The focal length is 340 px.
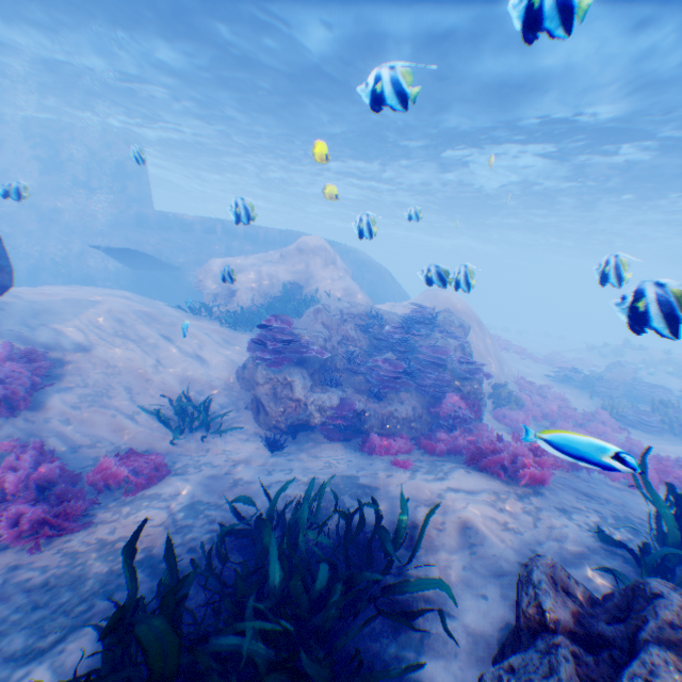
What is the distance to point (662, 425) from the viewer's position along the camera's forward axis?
13.7 metres

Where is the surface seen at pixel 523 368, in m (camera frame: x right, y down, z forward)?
(11.30, 1.68, 21.09)

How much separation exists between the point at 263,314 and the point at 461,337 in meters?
8.18

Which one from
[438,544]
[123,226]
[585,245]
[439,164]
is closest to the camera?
[438,544]

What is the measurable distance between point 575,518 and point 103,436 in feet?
28.5

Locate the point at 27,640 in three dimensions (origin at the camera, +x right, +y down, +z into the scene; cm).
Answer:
(-290, 277, 315)

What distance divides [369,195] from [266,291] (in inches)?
961

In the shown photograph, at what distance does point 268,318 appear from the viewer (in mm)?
13766

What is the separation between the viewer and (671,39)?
10516mm

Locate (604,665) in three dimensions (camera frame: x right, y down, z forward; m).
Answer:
(1.82, 2.24, 2.36)

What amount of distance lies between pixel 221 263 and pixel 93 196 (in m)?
12.1

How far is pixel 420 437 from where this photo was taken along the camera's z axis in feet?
26.2

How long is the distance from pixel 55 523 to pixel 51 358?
4604 mm

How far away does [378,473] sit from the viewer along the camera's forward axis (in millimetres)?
6293

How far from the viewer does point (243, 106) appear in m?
19.5

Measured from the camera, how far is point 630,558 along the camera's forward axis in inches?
175

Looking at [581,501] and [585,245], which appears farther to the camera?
[585,245]

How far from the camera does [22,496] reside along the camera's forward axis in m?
4.81

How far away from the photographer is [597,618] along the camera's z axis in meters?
2.69

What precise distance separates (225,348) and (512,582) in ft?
34.4

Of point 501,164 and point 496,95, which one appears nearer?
point 496,95

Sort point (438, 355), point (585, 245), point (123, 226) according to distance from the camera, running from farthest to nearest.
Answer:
point (585, 245)
point (123, 226)
point (438, 355)

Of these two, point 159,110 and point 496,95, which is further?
point 159,110
